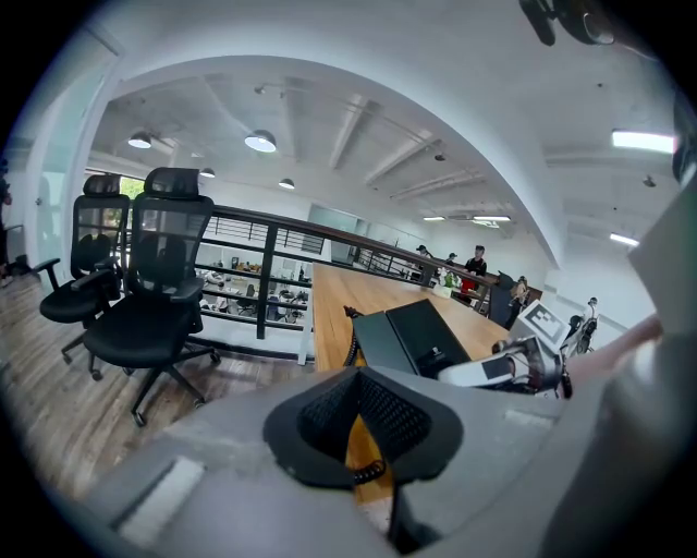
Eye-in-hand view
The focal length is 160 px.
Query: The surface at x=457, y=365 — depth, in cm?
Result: 14.4 cm
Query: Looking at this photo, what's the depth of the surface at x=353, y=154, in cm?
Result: 398.5 cm
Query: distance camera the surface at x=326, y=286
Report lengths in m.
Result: 0.611 m
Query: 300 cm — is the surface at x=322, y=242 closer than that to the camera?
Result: no
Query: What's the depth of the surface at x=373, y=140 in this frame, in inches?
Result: 124.2 in
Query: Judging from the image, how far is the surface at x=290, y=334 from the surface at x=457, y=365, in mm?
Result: 1311 mm
